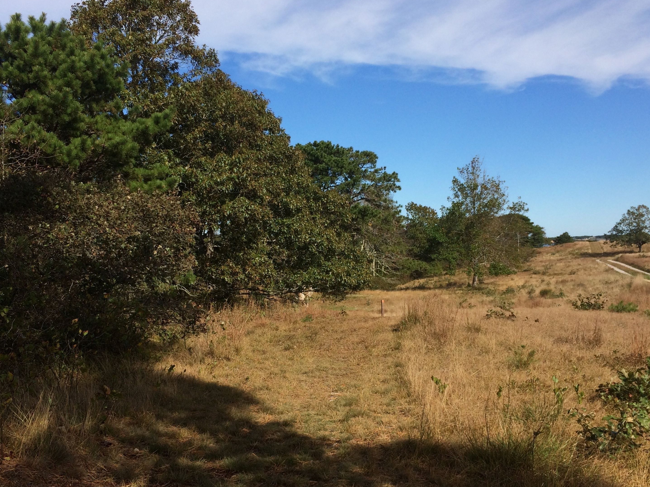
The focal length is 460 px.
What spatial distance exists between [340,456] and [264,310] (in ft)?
34.3

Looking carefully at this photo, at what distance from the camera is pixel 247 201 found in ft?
40.6

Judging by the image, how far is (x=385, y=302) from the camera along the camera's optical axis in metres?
21.4

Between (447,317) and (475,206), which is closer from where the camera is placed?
(447,317)

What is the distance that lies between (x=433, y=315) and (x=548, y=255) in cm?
6866

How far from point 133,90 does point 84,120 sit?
5.32 meters

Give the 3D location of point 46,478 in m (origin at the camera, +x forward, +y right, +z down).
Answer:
(3.46, -2.19, 1.85)

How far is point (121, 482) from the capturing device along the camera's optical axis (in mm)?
3581

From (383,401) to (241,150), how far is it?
997 centimetres

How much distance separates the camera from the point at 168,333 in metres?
7.98

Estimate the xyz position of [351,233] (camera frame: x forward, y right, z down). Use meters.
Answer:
(26.83, 1.50, -0.52)

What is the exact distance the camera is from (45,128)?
9.58m

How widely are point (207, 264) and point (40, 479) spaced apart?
9357mm

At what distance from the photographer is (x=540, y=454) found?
155 inches

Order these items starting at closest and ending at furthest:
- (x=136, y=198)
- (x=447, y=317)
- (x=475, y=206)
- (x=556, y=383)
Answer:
(x=556, y=383), (x=136, y=198), (x=447, y=317), (x=475, y=206)

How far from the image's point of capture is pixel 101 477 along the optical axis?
363 cm

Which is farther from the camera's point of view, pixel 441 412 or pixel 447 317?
pixel 447 317

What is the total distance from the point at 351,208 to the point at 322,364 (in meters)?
18.2

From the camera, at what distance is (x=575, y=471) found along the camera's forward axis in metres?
3.74

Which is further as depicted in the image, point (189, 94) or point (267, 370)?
point (189, 94)

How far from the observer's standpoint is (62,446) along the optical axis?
392cm

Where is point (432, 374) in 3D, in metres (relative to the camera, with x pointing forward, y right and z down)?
(7.22, 1.69, 2.07)

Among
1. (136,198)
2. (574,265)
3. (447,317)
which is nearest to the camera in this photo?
(136,198)
